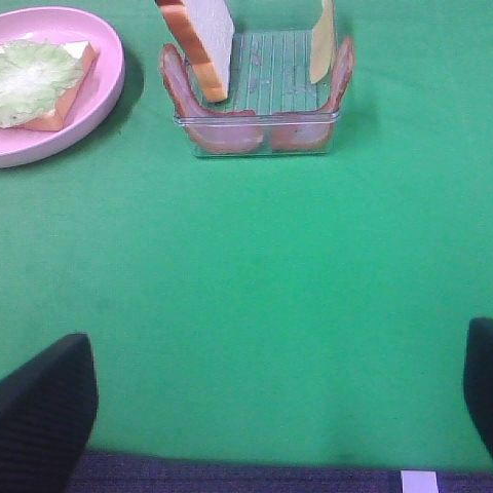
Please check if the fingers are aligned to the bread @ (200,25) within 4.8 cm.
No.
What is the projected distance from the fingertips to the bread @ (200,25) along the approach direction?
Approximately 36.1 cm.
